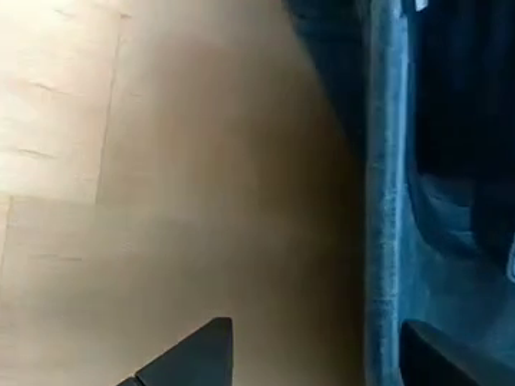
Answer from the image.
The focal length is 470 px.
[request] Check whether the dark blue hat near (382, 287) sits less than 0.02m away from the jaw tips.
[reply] no
